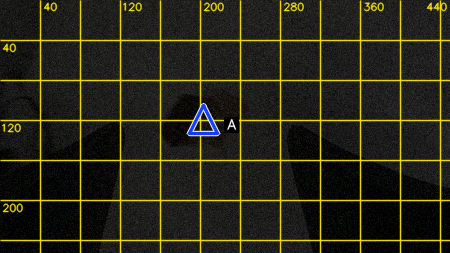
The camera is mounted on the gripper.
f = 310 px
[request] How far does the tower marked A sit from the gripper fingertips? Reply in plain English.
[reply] That's about 23.2 centimetres.
